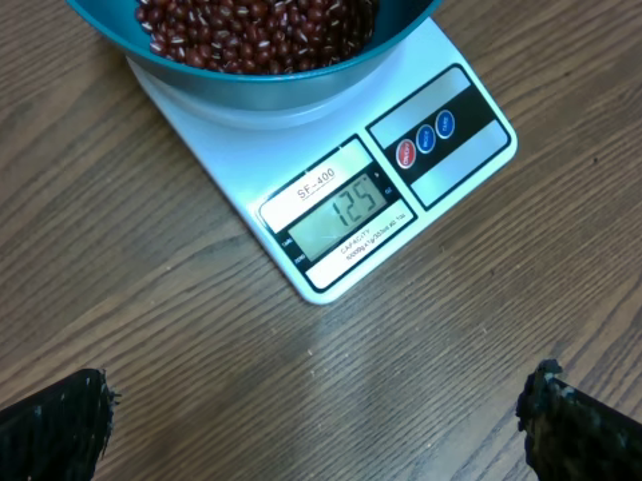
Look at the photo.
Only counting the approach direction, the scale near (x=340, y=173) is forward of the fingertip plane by 148 mm.
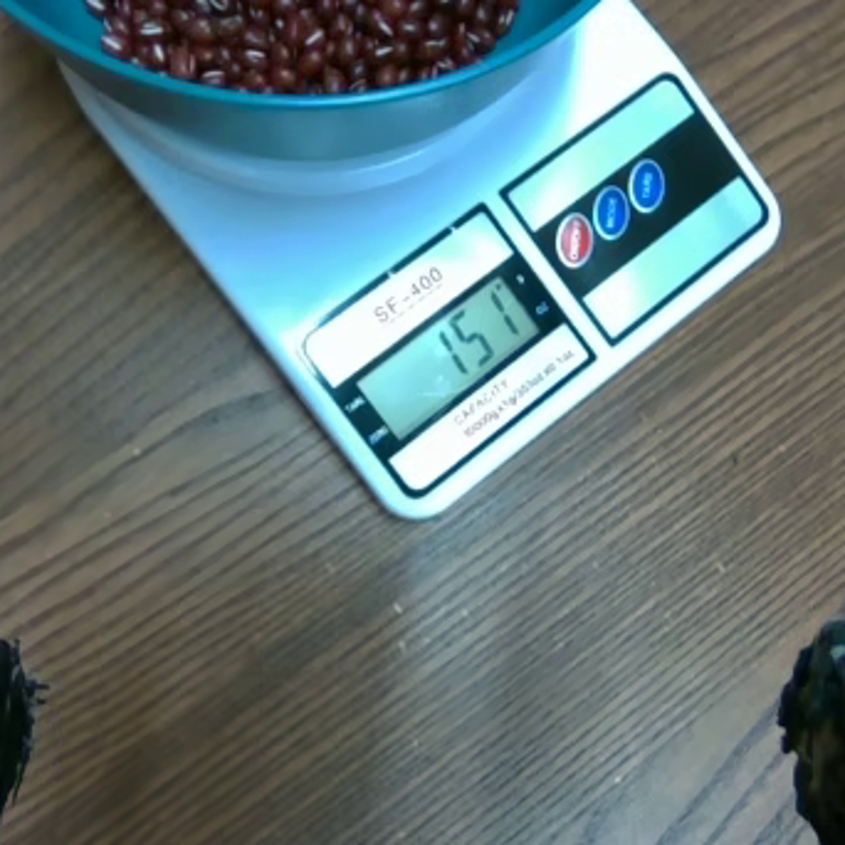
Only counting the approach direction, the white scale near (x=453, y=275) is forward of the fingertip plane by 149 mm.
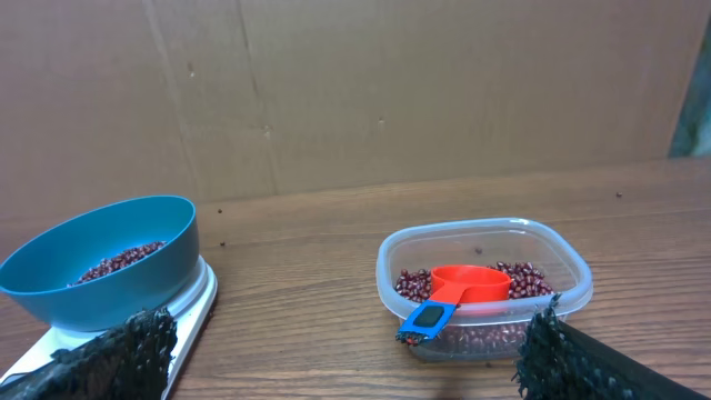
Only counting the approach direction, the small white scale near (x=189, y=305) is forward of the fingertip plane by 205 mm.
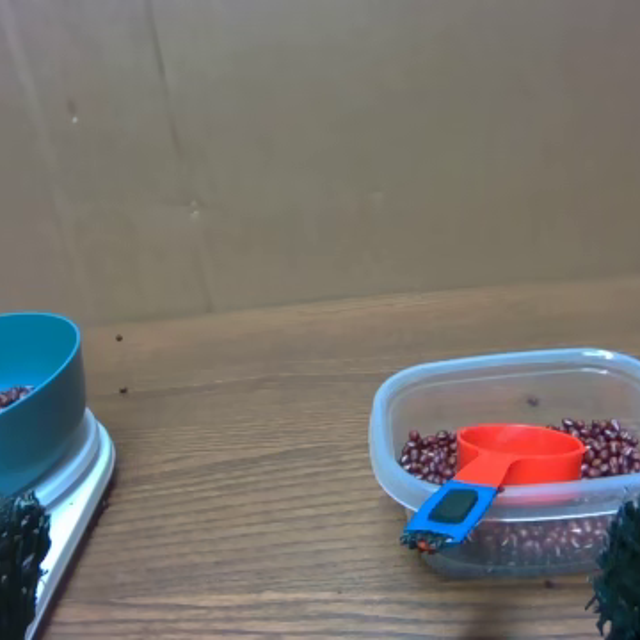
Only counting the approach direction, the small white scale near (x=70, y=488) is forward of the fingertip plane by 204 mm.
